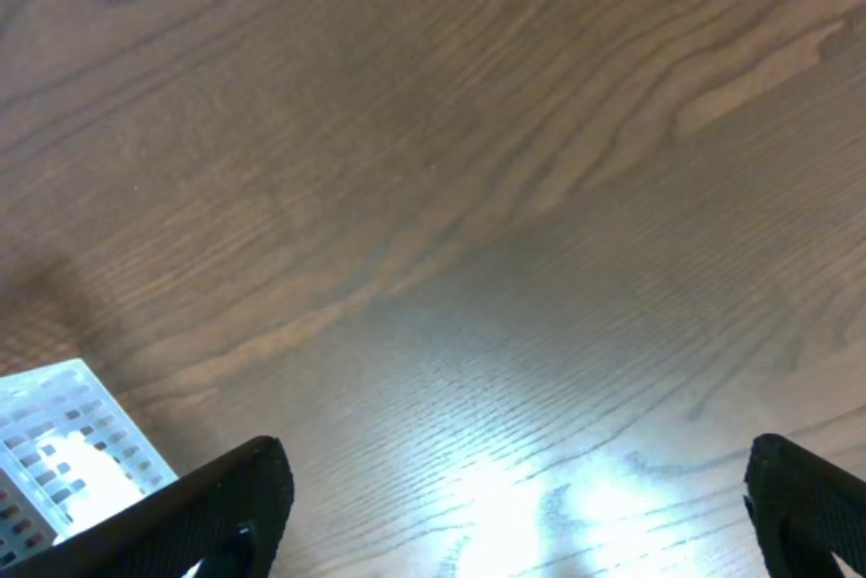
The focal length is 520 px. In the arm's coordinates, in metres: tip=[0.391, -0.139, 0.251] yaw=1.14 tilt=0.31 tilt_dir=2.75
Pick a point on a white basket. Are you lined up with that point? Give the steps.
White basket: at (84, 466)
Going straight down, the gripper lands at: (515, 291)
Offset right in the picture ≈ -0.271 m
Offset up in the picture ≈ -0.106 m
Picture right, in the arm's axes = (cos(yaw), sin(yaw)) = (cos(1.14), sin(1.14)) = (0.418, 0.909)
Picture up, in the arm's axes = (-sin(yaw), cos(yaw)) = (-0.909, 0.418)
Move = offset right × picture right + offset up × picture up = -0.271 × (0.418, 0.909) + (-0.106) × (-0.909, 0.418) = (-0.017, -0.291) m
Target = tip + move = (0.391, -0.139) + (-0.017, -0.291) = (0.374, -0.430) m
Length of the move = √((-0.017)² + (-0.291)²) = 0.291 m
Lined up (within 0.02 m)? 0.291 ≥ 0.02, so no
